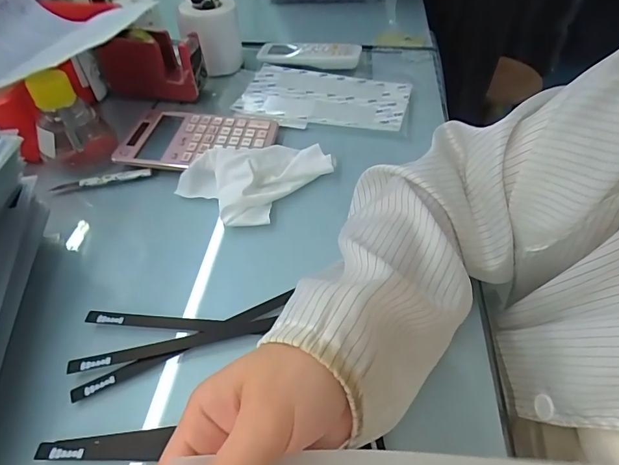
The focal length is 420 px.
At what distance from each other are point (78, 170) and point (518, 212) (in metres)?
0.461

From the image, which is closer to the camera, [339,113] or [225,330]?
[225,330]

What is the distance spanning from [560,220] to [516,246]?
0.050 metres

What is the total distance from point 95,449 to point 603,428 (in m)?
0.321

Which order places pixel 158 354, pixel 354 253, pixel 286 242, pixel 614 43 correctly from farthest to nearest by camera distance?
pixel 614 43
pixel 286 242
pixel 158 354
pixel 354 253

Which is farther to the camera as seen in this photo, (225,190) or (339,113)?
(339,113)

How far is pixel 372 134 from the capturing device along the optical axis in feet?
1.687

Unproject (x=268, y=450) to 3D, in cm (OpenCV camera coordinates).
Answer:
(-1.6, 8.6, 16.5)

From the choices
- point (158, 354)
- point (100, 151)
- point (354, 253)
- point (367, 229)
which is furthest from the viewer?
point (100, 151)

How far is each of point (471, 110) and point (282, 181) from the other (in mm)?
862

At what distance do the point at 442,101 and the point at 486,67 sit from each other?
22.33 inches

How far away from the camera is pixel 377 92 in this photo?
578 millimetres

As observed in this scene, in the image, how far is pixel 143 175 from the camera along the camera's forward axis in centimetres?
47.7

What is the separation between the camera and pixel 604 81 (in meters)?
0.243

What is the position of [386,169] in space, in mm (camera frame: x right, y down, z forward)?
(62, -51, 335)

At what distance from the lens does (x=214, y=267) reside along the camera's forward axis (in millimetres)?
427

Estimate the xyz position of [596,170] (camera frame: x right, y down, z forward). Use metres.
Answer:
(0.167, -0.036, 0.238)

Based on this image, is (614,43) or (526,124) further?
(614,43)

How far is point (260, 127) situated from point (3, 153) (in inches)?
10.33

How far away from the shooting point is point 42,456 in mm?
281

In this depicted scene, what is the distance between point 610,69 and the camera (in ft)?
0.811

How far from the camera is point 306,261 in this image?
0.446 meters

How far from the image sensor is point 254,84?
1.988ft
